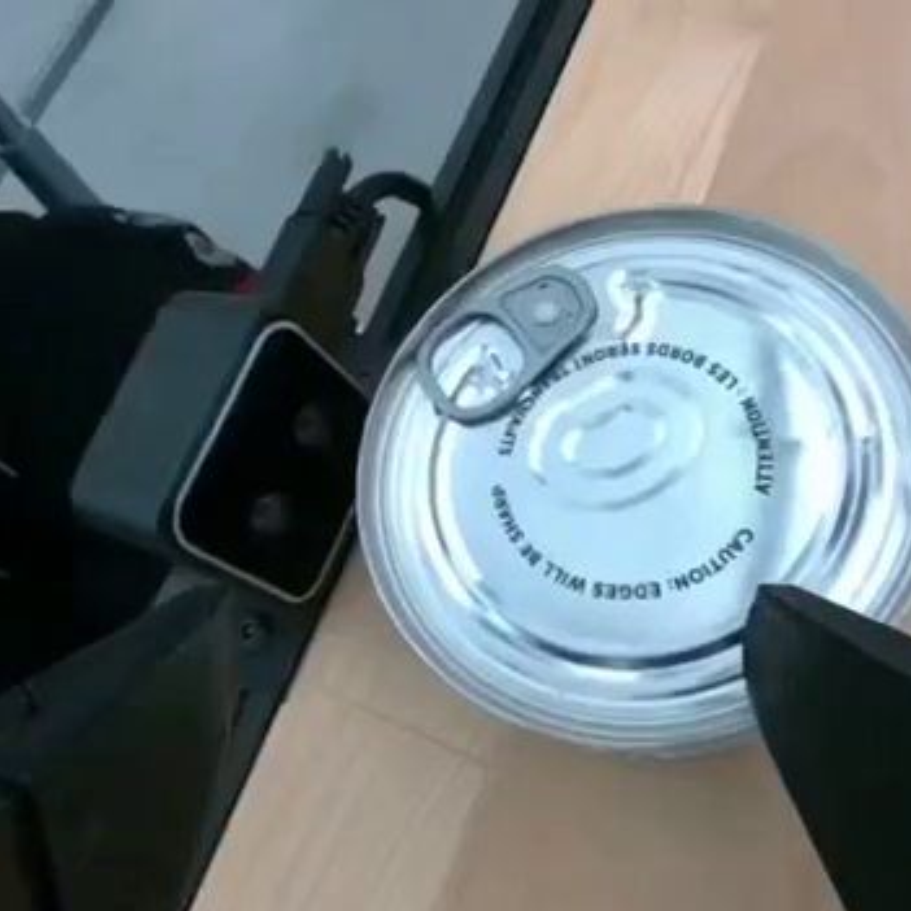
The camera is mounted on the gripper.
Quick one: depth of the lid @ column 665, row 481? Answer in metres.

0.11 metres

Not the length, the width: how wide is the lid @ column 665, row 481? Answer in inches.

3 inches

